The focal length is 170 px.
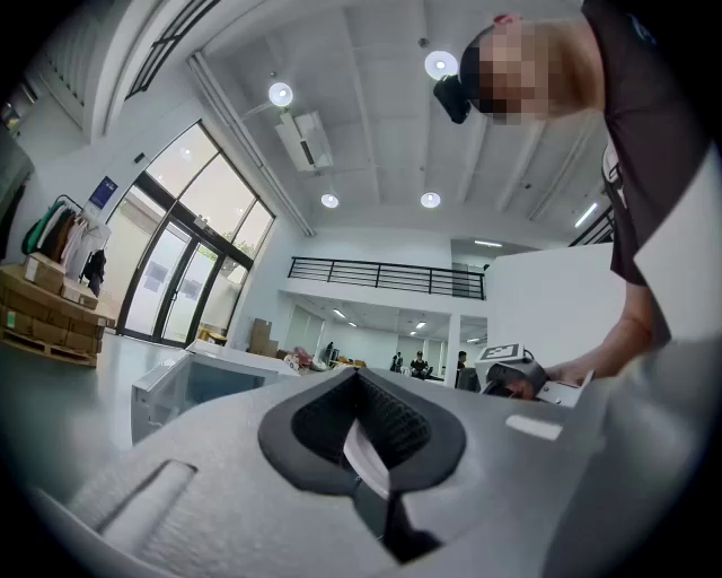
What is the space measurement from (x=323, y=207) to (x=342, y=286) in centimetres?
291.2

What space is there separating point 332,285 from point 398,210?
3.13m

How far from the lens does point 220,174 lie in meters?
2.86

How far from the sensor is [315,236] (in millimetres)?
5553

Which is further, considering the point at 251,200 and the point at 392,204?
the point at 392,204

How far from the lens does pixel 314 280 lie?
16.363 ft

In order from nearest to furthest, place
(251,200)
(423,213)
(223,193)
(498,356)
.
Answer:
(498,356) < (223,193) < (251,200) < (423,213)

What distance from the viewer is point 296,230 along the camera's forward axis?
5.34 m

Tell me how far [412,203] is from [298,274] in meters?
4.13

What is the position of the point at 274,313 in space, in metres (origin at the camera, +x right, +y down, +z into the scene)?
(-2.507, 0.764, 4.770)

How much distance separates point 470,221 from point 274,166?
227.37 inches

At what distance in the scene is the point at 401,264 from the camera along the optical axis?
4.59 metres

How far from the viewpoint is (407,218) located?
16.096 ft

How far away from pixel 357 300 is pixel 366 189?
3.26m

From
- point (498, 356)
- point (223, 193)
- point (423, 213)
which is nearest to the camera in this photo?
point (498, 356)

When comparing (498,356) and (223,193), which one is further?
(223,193)

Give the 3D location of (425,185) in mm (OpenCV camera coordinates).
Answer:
(1863, -2828, 4117)

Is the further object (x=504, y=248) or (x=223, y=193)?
(x=504, y=248)

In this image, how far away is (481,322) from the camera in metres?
4.05

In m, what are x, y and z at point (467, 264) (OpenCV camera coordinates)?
(3.322, -0.704, 4.645)

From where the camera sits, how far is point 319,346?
636.7cm

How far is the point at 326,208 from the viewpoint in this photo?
5.52 m

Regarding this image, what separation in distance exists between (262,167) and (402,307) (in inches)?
199.96
